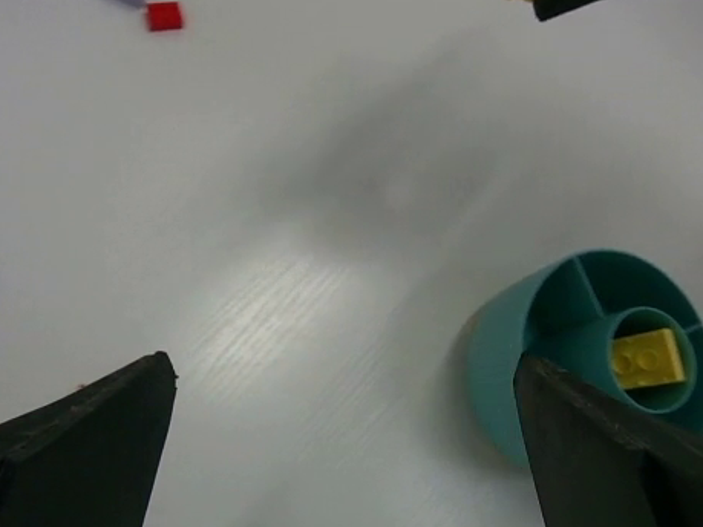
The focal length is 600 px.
(1) Looking at the picture, would you say the small red lego at 164,16 is left or right of the yellow brick at 647,360?
A) right B) left
Solution: B)
(2) Going by the photo, to move the round teal dish at 562,299 to where the small red lego at 164,16 is, would you go right or left?
A) right B) left
Solution: B)
(3) in the picture, is the small red lego at 164,16 down or up relative to the yellow brick at 647,360?
A) up B) down
Solution: A)
(4) If the gripper travels 30 in the way it's pointing, do its fingertips pass the point level with the small red lego at 164,16?
A) No B) Yes
Solution: B)
(5) In the image, should the round teal dish at 562,299 move up or down to reach the small red lego at 164,16?
A) down B) up
Solution: B)
(6) do the fingertips overshoot the yellow brick at 647,360 when the gripper goes 3 in forward?
A) No B) Yes
Solution: A)
